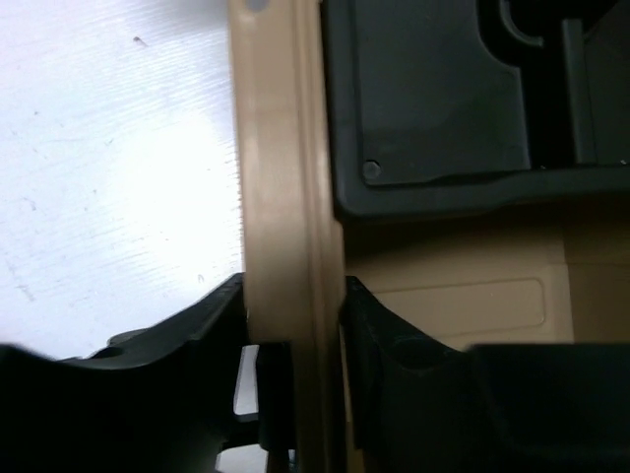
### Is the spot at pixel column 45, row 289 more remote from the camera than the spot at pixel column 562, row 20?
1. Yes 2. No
1. Yes

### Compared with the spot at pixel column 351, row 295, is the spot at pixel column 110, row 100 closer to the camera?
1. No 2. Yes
1. No

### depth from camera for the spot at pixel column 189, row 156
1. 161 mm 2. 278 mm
2. 278 mm

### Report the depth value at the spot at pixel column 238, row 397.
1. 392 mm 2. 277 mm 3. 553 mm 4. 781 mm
2. 277 mm

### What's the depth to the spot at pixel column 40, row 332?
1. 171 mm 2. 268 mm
2. 268 mm

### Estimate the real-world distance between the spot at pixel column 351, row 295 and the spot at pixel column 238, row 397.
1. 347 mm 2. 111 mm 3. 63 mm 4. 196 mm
4. 196 mm

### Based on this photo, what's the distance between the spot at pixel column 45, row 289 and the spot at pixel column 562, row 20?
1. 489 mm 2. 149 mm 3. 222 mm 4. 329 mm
4. 329 mm

